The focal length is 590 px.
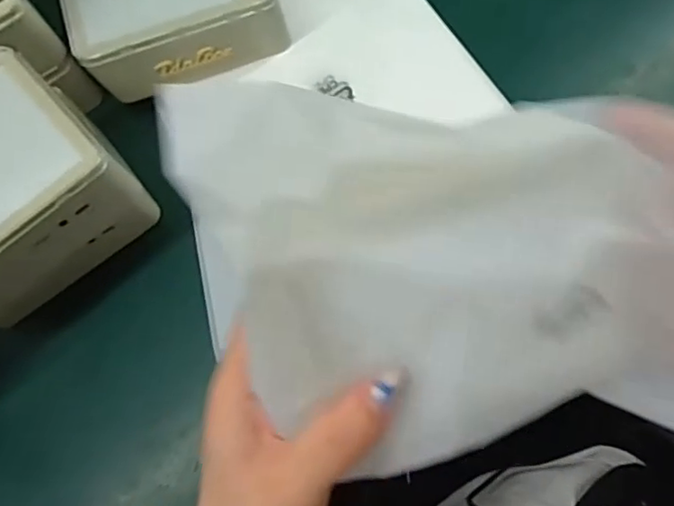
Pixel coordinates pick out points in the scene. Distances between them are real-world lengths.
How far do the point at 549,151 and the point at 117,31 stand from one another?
1.053 feet

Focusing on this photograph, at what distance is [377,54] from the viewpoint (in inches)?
17.49

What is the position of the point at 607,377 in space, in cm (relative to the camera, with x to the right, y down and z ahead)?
(11.9, 5.5, 24.3)

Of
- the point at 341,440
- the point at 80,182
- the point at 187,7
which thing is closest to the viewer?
the point at 341,440

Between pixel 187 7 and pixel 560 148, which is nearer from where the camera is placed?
pixel 560 148

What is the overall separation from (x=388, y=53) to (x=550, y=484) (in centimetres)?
35.5

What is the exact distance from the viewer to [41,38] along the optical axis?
1.335 ft

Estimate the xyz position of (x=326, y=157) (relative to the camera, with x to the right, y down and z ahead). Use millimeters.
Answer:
(-2, -30, 185)

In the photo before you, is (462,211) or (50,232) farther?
(50,232)

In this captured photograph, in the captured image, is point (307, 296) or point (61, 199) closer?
point (307, 296)

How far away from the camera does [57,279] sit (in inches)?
16.50

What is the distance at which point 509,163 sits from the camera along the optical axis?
0.202 meters

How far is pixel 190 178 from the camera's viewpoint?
7.63 inches

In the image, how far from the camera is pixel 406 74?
0.434m

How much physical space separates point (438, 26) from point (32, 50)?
10.85 inches

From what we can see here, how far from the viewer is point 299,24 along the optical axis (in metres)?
0.456

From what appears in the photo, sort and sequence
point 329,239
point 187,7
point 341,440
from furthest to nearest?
1. point 187,7
2. point 341,440
3. point 329,239

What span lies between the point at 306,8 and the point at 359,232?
12.83 inches

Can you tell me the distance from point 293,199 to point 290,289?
30 millimetres

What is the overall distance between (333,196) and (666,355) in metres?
0.159

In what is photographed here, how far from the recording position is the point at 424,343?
21.1 cm

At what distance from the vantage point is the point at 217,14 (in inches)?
15.87

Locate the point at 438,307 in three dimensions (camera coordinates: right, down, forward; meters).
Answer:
(0.037, 0.019, 0.205)
